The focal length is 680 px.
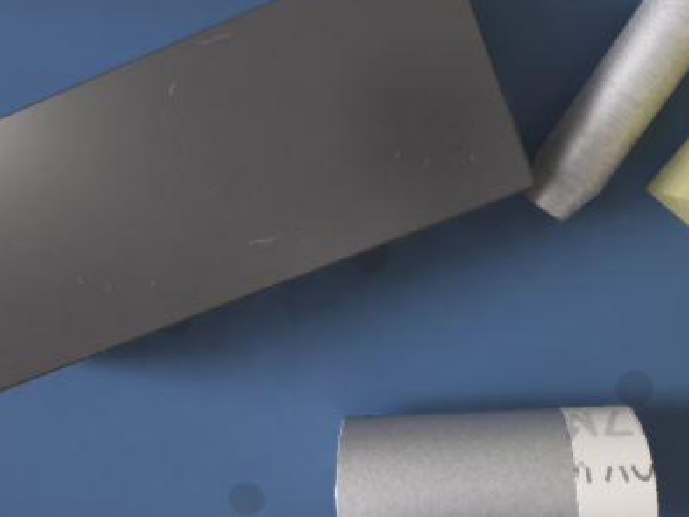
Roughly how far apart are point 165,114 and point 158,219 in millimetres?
15

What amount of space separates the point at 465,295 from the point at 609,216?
0.029 m

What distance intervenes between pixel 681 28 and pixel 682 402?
6.7 centimetres

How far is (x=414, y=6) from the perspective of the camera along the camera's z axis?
95 mm

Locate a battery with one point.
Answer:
[497,489]

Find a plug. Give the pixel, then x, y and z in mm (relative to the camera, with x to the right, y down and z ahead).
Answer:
(628, 88), at (44, -26, 102)

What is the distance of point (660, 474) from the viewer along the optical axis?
125mm

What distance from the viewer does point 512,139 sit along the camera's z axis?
0.096 meters

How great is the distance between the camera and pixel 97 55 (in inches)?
4.85

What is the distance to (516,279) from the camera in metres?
0.122

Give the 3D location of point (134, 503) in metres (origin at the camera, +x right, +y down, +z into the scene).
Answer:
(-0.042, 0.049, 0.139)

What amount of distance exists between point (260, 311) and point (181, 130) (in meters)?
0.040

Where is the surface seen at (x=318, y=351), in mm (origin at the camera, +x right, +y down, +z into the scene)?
(-5, 17, 128)

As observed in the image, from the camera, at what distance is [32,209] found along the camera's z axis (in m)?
0.106

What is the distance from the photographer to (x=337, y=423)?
131 millimetres

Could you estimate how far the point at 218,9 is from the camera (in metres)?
0.119

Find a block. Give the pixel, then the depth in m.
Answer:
(202,172), 0.102 m
